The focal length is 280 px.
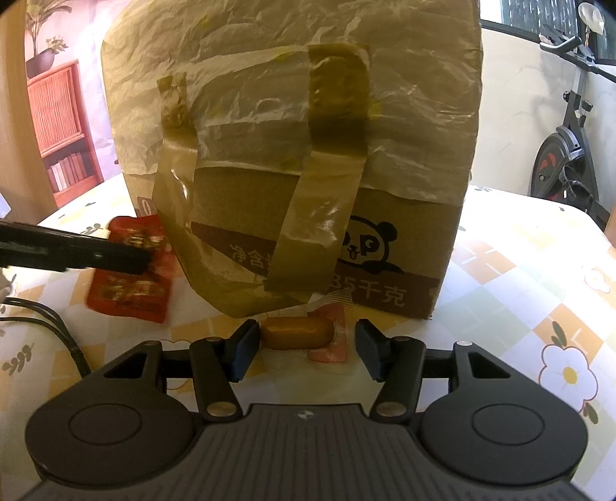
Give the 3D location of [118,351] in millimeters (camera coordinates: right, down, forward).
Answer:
(-129, 67, 161)

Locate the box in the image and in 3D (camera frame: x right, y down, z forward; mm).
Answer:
[404, 247], at (52, -4, 145)

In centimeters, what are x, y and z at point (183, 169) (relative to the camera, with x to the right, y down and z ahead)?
(-7.7, -5.3, 16.5)

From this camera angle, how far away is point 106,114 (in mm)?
752

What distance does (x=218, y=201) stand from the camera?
187 millimetres

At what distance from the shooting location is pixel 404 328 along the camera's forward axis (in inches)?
6.58

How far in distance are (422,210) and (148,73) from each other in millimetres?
199

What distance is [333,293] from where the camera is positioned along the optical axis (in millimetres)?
188

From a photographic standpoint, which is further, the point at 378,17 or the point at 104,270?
the point at 104,270

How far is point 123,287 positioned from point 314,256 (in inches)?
5.33

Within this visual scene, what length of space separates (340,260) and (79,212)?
0.457 meters

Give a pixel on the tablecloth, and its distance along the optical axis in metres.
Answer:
(520, 270), 0.200 metres

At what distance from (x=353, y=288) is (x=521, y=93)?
1.590 meters

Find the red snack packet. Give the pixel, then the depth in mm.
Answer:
(131,293), 168 mm

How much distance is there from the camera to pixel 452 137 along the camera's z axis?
10.4 cm

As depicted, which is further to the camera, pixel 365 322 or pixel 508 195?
pixel 508 195

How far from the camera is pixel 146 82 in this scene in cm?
15.6

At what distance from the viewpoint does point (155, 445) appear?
41mm

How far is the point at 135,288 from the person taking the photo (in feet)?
0.561

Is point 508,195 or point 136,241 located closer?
point 136,241
